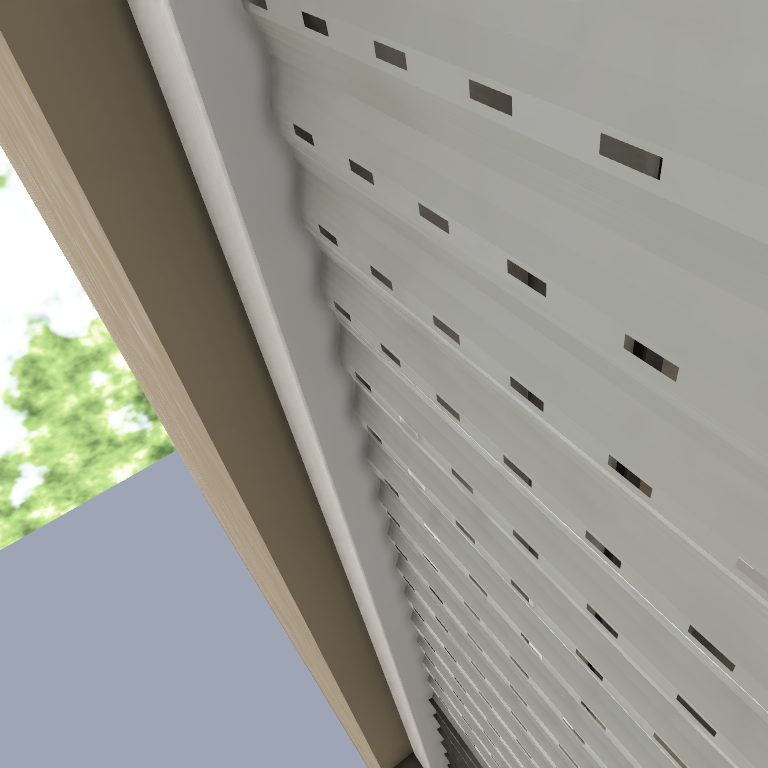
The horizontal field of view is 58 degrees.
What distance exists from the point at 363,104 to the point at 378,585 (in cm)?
33.2

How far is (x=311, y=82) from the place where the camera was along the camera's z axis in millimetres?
203

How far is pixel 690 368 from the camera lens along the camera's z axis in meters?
0.123

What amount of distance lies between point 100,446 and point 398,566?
4.061 metres

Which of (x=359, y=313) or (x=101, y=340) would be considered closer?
(x=359, y=313)

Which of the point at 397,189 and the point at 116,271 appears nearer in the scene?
the point at 397,189

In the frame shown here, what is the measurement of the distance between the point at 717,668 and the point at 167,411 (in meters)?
0.729

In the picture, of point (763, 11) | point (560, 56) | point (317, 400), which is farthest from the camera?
point (317, 400)

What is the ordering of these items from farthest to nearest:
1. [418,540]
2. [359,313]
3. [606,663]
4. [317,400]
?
[418,540]
[317,400]
[359,313]
[606,663]

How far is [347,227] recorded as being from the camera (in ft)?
0.756

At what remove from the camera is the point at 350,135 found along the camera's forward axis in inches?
7.65

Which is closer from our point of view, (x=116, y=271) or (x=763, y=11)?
(x=763, y=11)

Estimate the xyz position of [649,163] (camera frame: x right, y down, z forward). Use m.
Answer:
(0.085, -0.071, 0.224)

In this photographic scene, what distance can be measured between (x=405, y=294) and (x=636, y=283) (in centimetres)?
9.4

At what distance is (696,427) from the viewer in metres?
0.135

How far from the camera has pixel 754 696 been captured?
159 millimetres

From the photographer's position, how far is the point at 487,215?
156 millimetres

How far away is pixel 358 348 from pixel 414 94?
0.481ft

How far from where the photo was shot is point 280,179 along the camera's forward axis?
0.248 m

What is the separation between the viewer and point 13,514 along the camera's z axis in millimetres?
4041

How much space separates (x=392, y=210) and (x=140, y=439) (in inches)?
171.21

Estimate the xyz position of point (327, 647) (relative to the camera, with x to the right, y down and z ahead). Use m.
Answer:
(-0.044, 0.207, 0.547)

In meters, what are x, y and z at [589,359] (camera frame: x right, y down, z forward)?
(0.046, -0.005, 0.154)
